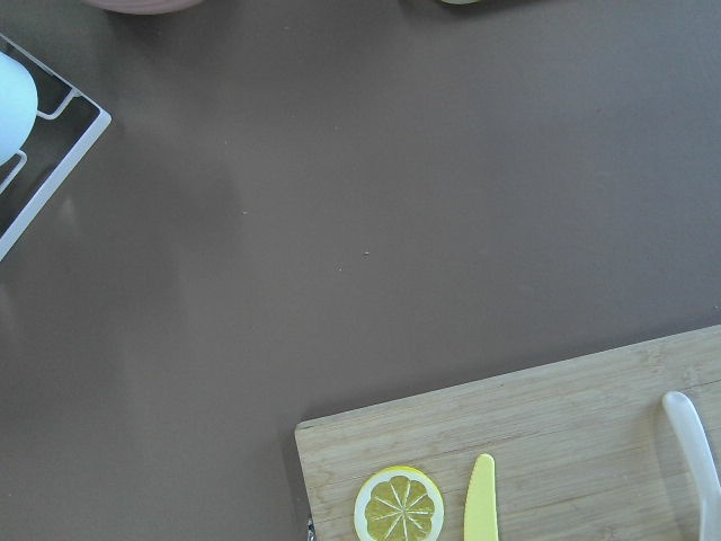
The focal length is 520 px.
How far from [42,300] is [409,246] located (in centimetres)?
25.8

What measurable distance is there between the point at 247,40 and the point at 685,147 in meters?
0.33

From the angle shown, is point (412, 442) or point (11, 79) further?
point (412, 442)

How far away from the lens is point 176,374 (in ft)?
1.18

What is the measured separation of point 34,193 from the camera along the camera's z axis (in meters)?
0.36

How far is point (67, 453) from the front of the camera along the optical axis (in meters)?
0.35

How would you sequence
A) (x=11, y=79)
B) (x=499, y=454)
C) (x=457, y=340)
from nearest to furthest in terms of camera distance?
(x=11, y=79) < (x=499, y=454) < (x=457, y=340)

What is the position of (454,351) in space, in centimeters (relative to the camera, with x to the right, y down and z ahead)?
(6.5, 5.4, 36.4)

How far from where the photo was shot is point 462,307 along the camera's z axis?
36.7cm

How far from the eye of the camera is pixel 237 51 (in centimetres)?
37.8

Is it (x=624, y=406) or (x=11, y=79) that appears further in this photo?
(x=624, y=406)

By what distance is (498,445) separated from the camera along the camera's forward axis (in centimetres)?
34.3

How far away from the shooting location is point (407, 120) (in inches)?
14.80

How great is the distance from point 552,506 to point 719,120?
0.983ft

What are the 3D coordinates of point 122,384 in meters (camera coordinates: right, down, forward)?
(-0.163, 0.076, 0.359)

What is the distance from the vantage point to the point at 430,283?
1.207 feet

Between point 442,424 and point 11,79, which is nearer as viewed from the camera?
point 11,79

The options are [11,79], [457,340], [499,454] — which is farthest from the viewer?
[457,340]

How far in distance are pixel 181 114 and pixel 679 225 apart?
14.35 inches

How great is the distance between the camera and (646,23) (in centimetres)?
38.4

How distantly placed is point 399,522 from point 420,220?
0.20 m

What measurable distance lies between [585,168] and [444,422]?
205mm

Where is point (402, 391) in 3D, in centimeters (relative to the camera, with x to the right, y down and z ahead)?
(2.9, 8.1, 36.1)
